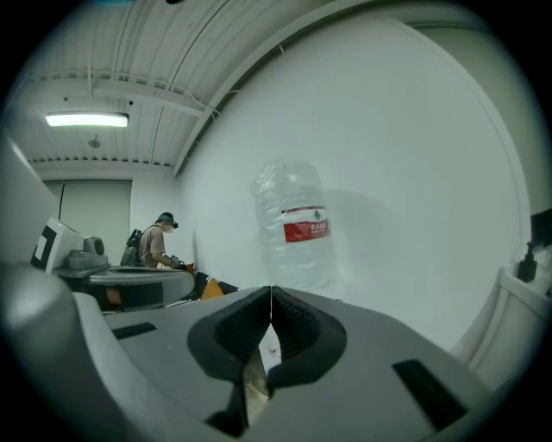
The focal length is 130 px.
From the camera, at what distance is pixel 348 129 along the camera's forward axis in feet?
1.586

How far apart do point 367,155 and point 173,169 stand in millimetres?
3410

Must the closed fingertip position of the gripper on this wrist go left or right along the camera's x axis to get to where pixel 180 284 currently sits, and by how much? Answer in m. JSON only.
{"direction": "left", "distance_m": 0.086}

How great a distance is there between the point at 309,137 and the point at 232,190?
29.27 inches

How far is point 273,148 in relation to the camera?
776 mm

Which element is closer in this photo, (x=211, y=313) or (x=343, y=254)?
(x=211, y=313)

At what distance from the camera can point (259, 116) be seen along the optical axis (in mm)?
862

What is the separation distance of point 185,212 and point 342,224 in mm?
2523

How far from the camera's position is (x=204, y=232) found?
4.937 feet

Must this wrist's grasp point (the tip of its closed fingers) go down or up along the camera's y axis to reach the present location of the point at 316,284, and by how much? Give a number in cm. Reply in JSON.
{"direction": "down", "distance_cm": 14.0}

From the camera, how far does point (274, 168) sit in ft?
1.343

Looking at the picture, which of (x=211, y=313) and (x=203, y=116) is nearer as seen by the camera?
(x=211, y=313)

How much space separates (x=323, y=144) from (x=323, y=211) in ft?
1.293

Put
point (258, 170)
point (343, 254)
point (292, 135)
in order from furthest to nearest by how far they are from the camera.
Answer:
point (258, 170) > point (292, 135) > point (343, 254)

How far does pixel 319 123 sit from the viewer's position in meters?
0.570

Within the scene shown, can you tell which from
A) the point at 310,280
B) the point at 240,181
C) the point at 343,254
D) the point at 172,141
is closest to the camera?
the point at 310,280

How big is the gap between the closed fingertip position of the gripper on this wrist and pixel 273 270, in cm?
33.7

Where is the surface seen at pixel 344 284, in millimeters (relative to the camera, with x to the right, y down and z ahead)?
(322, 284, 519)

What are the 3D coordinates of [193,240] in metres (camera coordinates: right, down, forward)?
(-1.242, 0.282, 1.825)

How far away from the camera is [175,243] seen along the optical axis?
2181 mm

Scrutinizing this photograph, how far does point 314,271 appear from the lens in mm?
367

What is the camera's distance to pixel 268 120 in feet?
2.615

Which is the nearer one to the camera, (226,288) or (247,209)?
(247,209)

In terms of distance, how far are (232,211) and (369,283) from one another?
3.453ft

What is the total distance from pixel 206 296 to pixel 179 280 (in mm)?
1144

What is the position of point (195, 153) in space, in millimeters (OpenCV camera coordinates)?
(-1319, -1160, 1848)

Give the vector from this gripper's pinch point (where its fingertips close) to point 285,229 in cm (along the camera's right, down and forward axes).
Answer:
(4.2, -3.2, 27.5)
